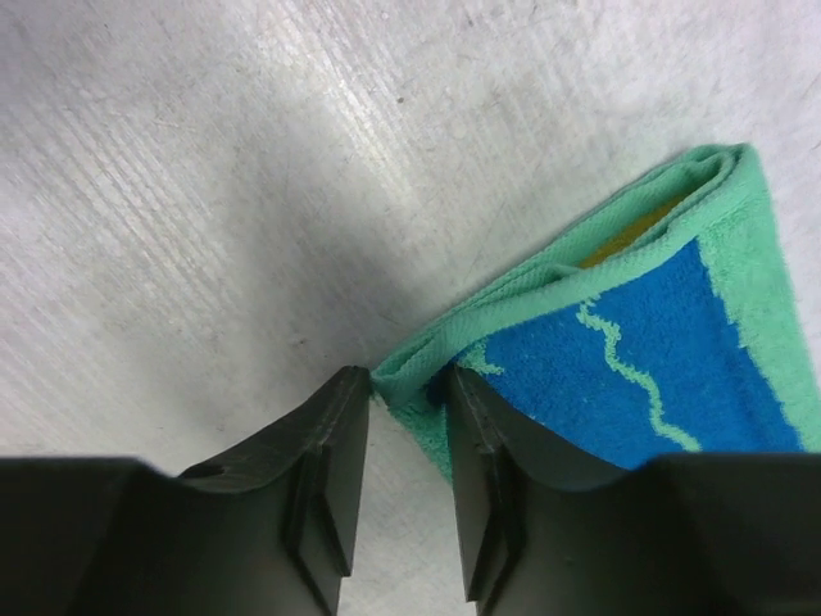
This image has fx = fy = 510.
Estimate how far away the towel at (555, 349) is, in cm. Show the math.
Actual span ≈ 13.2 cm
Opposite edges: (380, 394), (791, 290)
Span in the image = √((791 − 380)² + (394 − 290)²) = 424 px
Depth = focal length × actual span / span in the image = 510 × 13.2 / 424 = 15.9 cm
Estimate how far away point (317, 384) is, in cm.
15.1
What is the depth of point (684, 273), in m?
0.147
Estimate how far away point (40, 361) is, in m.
0.131
